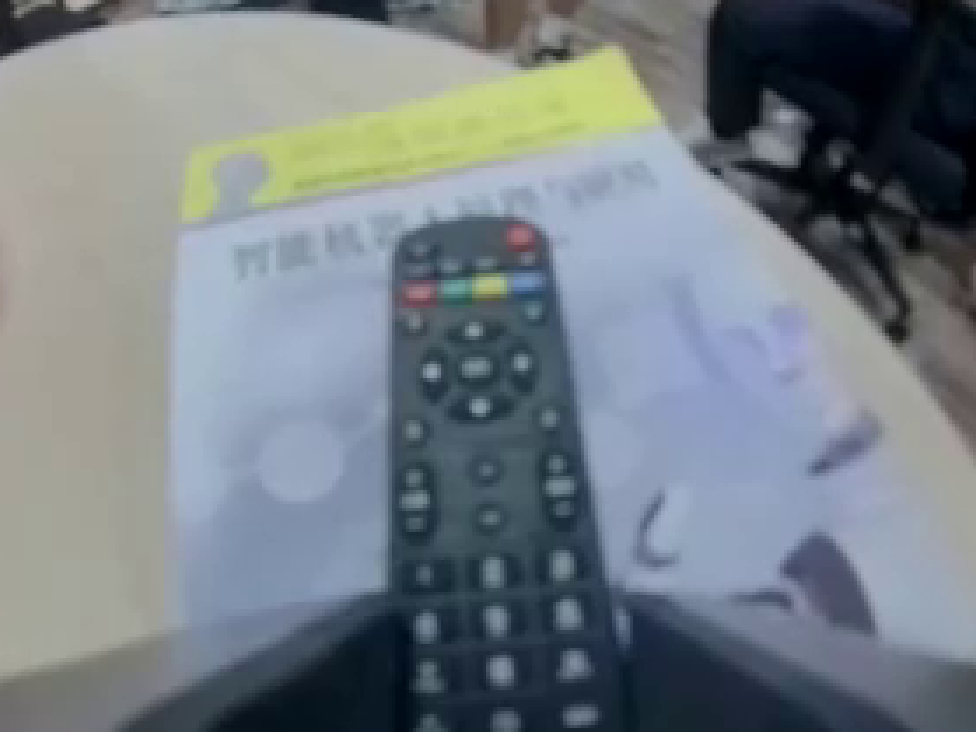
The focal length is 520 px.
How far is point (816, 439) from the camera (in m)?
0.129
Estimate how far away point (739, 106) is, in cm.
94.9
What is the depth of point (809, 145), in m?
1.096
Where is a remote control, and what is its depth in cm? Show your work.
Location: (494, 495)
Opposite edges: (391, 546), (597, 539)
Apparent size = sqrt((597 - 391)^2 + (546 - 539)^2) = 206 px
Actual size: about 4.1 cm
Depth = focal length * actual size / apparent size = 520 * 4.1 / 206 = 10.3 cm
